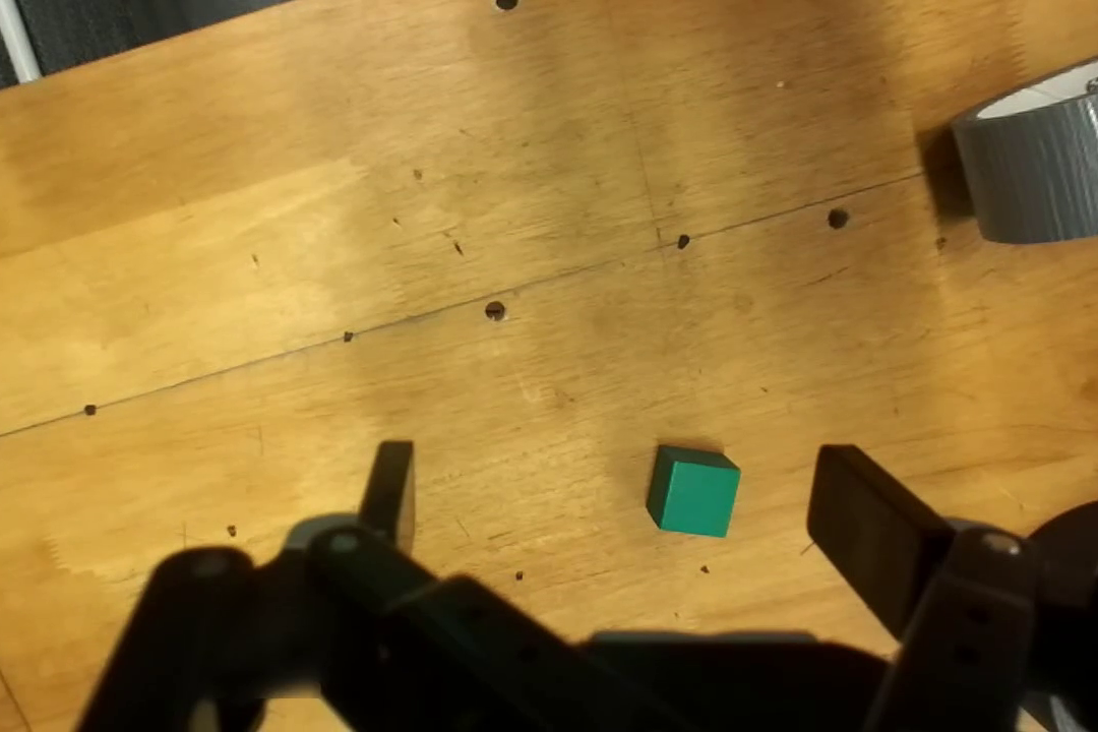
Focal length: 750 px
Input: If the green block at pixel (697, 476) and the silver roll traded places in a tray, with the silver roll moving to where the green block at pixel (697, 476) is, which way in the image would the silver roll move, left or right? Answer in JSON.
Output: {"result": "left"}
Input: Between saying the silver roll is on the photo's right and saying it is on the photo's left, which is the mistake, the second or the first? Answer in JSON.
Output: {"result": "the second"}
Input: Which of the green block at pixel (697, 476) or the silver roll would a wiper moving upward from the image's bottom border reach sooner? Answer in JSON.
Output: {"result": "the green block"}
